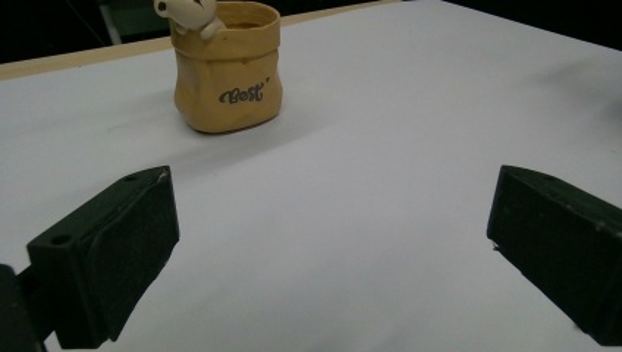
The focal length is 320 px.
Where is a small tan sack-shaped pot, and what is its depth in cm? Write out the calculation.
Position in the image: (229, 88)
Edges: (178, 69), (276, 65)
Size in the image = √((276 − 178)² + (69 − 65)²) = 98 px
Actual size ≈ 6.9 cm
Depth = focal length × actual size / size in the image = 320 × 6.9 / 98 = 22.5 cm
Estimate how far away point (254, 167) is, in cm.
22.0
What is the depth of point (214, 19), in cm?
19.5
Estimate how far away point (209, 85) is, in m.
0.217
